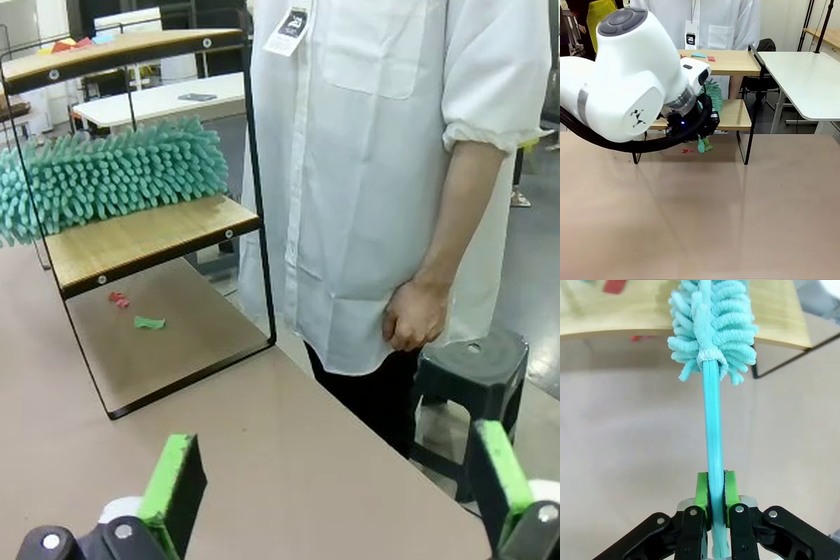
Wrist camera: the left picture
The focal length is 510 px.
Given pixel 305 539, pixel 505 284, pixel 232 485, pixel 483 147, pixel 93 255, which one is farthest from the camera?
pixel 505 284

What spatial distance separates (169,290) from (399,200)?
342 millimetres

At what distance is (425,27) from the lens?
1.727ft

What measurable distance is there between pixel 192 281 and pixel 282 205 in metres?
0.18

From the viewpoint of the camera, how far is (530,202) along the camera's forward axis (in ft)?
9.24

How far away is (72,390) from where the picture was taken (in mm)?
540

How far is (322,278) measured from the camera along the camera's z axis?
74.8 centimetres

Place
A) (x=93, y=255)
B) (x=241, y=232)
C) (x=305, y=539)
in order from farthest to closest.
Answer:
1. (x=241, y=232)
2. (x=93, y=255)
3. (x=305, y=539)

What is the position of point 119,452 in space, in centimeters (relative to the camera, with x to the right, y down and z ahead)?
(-15.9, 16.7, 46.3)

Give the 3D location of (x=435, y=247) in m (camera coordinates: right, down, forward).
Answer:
(0.193, -0.041, 0.615)

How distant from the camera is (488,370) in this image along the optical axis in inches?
44.00

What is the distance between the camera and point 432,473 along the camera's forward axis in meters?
1.24

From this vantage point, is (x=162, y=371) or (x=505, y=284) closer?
(x=162, y=371)

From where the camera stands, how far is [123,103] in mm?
2030

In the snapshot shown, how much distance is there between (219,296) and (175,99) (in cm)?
154.5

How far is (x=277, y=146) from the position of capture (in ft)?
2.40

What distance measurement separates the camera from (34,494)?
1.366ft

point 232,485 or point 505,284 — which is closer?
point 232,485

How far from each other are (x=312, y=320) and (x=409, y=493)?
41.6 cm

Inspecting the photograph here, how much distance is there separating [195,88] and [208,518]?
7.044ft

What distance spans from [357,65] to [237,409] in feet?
1.40

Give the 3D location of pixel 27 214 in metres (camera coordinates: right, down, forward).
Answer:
(-0.268, -0.071, 0.492)

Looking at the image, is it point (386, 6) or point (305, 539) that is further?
point (386, 6)
